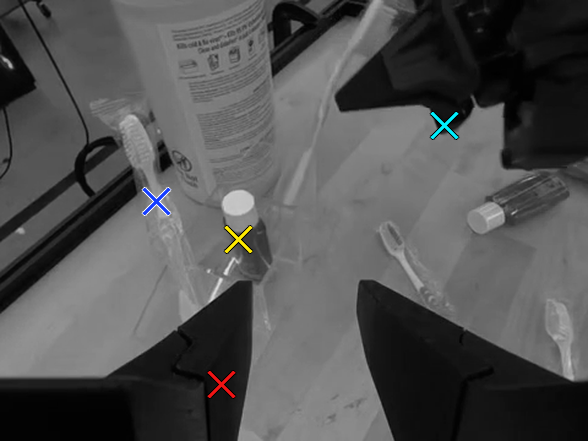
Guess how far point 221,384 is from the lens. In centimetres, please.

6.7 cm

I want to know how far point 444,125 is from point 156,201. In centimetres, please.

21.9 cm

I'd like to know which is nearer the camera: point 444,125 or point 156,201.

point 156,201

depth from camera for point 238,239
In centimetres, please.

28.5 cm

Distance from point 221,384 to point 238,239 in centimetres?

22.0 cm

